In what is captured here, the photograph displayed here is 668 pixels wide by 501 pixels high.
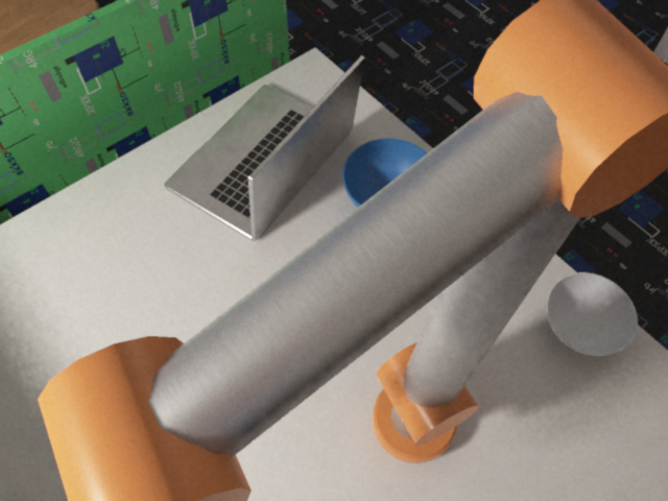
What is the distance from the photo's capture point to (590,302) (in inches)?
43.25

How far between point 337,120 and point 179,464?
904 millimetres

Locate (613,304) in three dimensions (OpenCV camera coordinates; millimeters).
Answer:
(484, 93, 1080)

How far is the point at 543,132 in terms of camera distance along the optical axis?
14.59 inches

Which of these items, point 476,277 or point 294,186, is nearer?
point 476,277

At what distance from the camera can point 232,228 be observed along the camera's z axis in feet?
3.848

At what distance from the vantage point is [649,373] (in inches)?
41.01

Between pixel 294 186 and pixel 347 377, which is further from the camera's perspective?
pixel 294 186

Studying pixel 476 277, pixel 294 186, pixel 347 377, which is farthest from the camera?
pixel 294 186

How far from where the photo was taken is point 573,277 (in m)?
1.082

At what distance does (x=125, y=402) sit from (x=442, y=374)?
42.7cm

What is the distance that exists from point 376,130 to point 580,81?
0.954 meters

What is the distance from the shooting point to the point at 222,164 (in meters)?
1.240

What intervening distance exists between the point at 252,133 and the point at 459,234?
968 millimetres

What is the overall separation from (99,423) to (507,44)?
0.335 metres

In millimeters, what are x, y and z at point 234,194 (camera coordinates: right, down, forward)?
(-189, -106, 1202)

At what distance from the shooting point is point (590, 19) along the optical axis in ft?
1.245

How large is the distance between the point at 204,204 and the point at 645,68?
0.934 meters

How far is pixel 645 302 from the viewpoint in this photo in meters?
1.913

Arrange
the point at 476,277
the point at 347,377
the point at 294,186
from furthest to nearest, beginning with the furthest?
the point at 294,186 > the point at 347,377 > the point at 476,277

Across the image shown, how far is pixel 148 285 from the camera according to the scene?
1.117 metres

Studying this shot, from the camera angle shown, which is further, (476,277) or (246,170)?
(246,170)

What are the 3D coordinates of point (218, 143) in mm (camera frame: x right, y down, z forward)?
(-230, -214, 1266)
